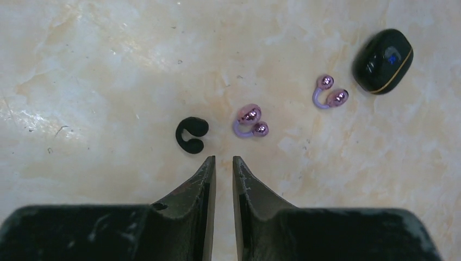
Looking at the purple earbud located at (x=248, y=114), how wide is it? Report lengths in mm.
22 mm

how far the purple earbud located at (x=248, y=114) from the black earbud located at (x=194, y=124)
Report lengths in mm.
41 mm

